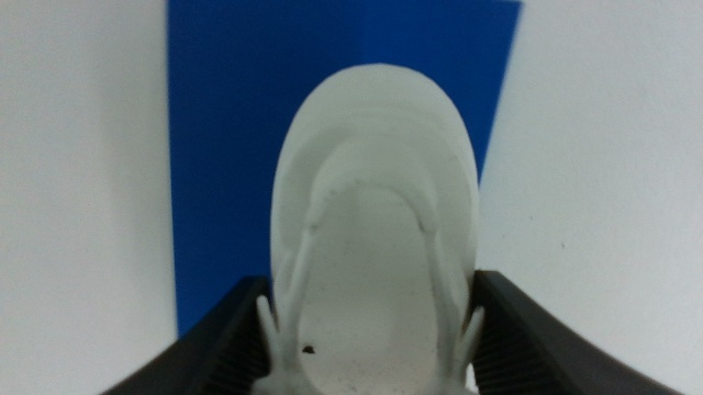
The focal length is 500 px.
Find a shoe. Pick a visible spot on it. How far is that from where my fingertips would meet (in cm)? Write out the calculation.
Where the fingertips would meet: pixel (374, 333), depth ≈ 11.9 cm
Shoe: pixel (371, 328), depth ≈ 11.1 cm
Forward = object depth − fingertip depth = 11.1 − 11.9 = -0.8 cm
Right of the fingertips ≈ -0.1 cm
Down from the fingertips ≈ -0.3 cm
Straight-line distance = √(forward² + right² + down²) = √((-0.8)² + (-0.1)² + (-0.3)²) = 0.9 cm
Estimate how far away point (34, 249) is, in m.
0.166
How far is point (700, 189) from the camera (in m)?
0.146
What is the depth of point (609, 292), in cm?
15.8
